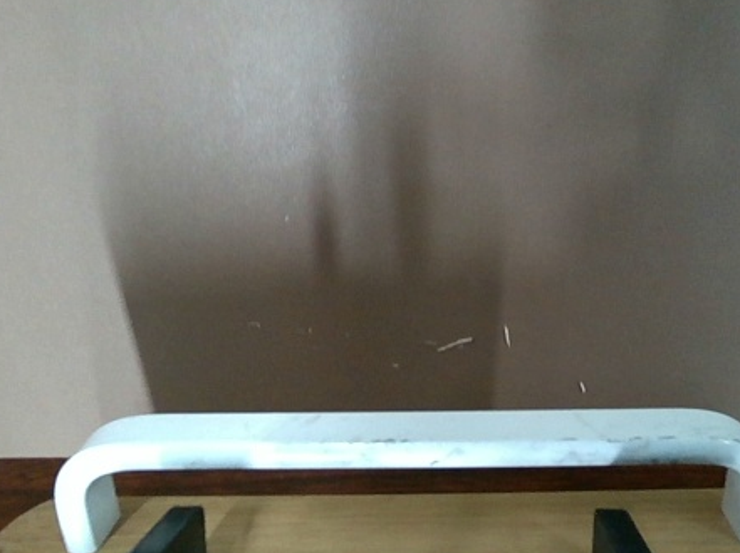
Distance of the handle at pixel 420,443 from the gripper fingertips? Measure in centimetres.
Roughly 2.9 cm
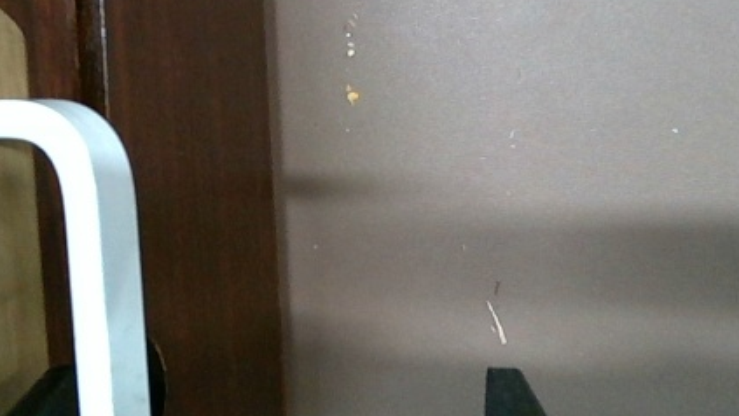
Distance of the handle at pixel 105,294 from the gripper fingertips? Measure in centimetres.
Roughly 6.1 cm
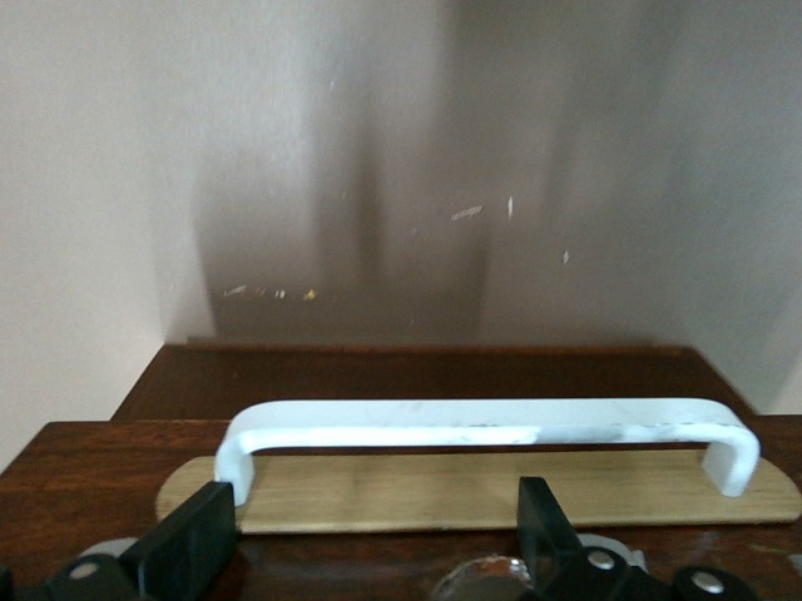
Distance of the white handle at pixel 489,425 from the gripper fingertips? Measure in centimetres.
Roughly 5.5 cm
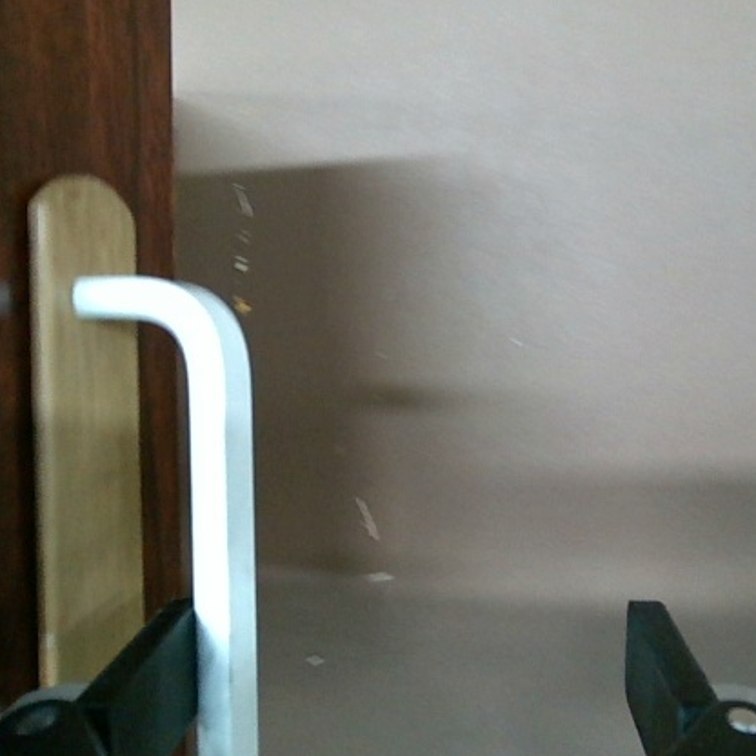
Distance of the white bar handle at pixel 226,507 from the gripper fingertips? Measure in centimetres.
Roughly 5.6 cm
